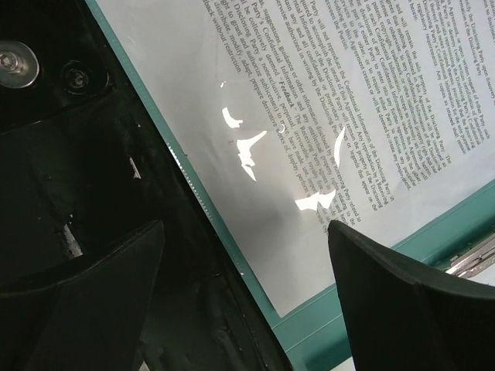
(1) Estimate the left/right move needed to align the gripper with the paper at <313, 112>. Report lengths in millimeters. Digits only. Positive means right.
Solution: 38
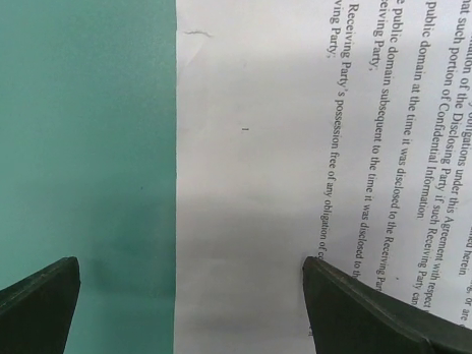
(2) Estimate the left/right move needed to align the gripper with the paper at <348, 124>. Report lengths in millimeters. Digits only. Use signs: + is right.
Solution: 52
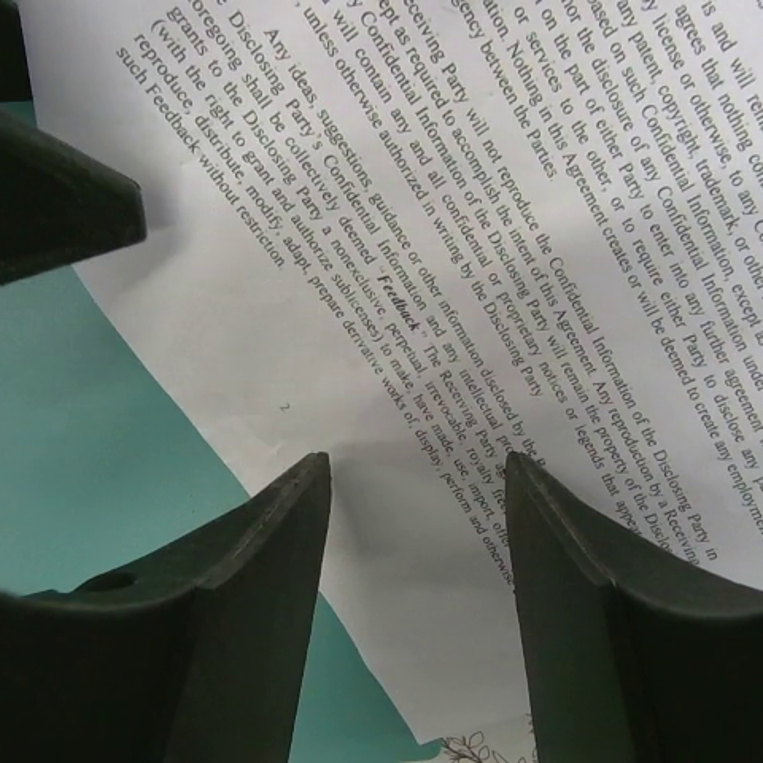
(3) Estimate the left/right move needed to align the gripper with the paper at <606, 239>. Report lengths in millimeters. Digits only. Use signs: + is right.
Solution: 40
